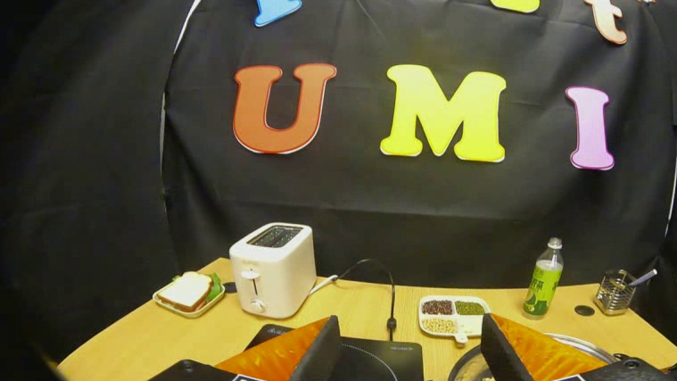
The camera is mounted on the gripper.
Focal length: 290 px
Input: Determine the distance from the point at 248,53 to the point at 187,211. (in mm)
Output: about 580 millimeters
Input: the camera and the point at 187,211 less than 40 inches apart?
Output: yes
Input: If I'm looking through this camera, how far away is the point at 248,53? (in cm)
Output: about 77.7 centimeters
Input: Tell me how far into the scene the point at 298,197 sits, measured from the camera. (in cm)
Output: about 78.5 centimeters
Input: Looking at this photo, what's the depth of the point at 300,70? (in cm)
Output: about 75.5 centimeters
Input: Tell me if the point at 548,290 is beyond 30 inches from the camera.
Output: no
